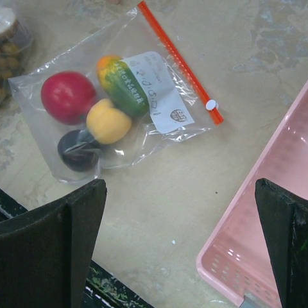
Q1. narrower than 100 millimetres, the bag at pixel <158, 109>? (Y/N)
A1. N

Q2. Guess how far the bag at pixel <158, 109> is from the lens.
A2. That's 14.2 inches.

